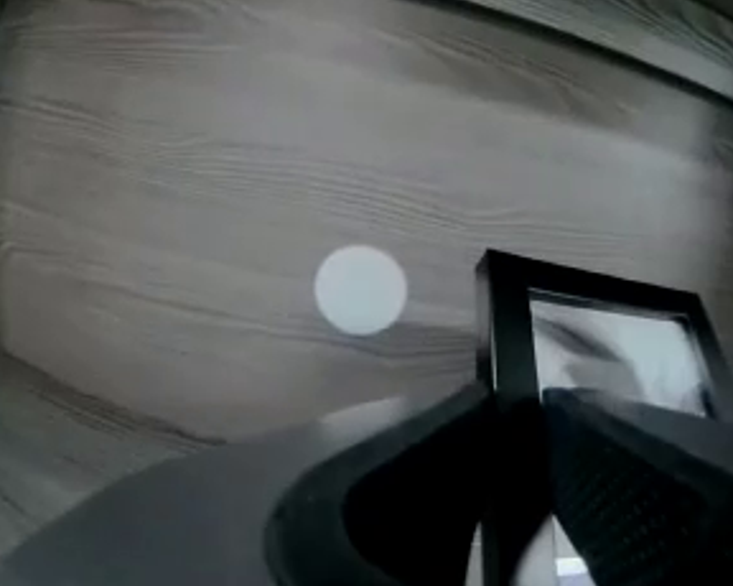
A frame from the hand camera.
Looking at the point at (627, 475) and the point at (652, 278), the one further back is the point at (652, 278).
Looking at the point at (197, 271) and the point at (612, 44), the one further back is the point at (197, 271).
Looking at the point at (650, 205) and the point at (652, 299), the one further back is the point at (650, 205).
The image puts the point at (181, 388) at a depth of 9.8 inches.
The point at (612, 44) lies at a distance from the point at (197, 271) of about 10.6 inches.
